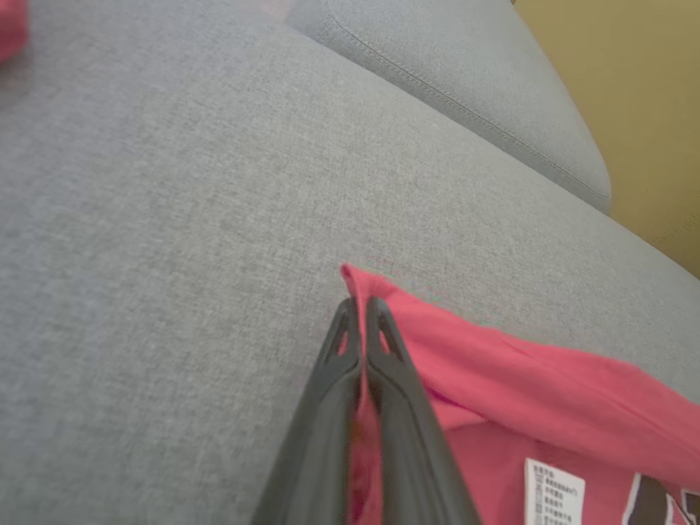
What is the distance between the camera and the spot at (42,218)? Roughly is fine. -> 10 cm.
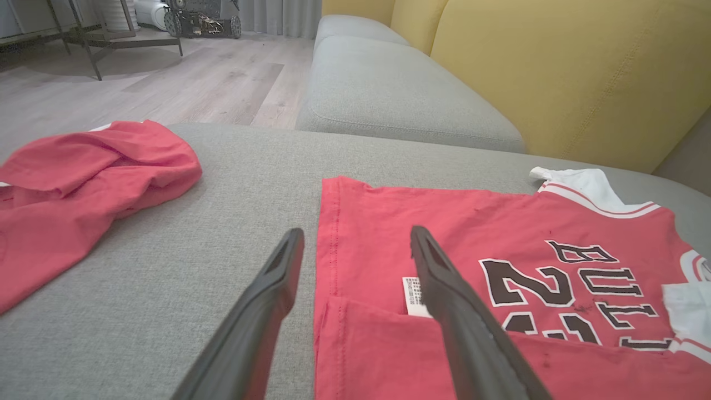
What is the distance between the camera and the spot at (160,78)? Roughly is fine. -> 156 cm.
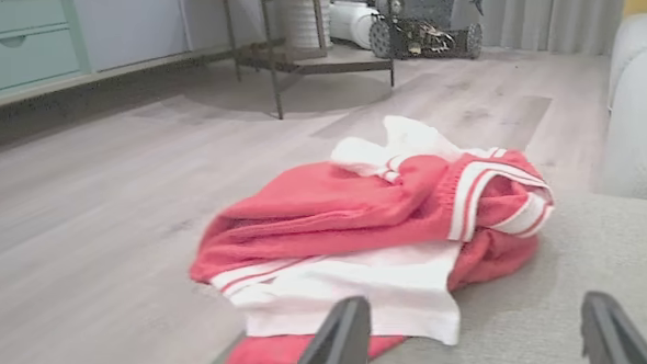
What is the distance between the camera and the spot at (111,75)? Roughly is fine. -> 224 cm.
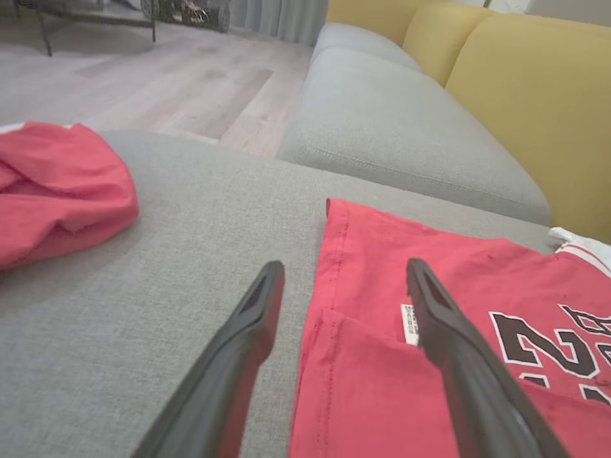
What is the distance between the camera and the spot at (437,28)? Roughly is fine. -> 163 cm.
